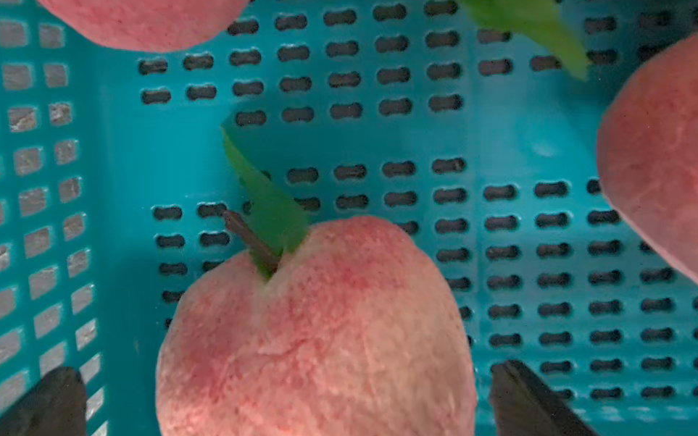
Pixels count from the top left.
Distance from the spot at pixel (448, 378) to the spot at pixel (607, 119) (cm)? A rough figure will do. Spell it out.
seven centimetres
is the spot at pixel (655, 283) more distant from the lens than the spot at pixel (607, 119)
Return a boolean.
true
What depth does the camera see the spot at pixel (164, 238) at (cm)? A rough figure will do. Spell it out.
sixteen centimetres
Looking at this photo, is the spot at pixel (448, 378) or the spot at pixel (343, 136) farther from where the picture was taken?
the spot at pixel (343, 136)
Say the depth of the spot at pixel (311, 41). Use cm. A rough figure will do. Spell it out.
fourteen centimetres
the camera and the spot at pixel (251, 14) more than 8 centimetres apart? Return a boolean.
true
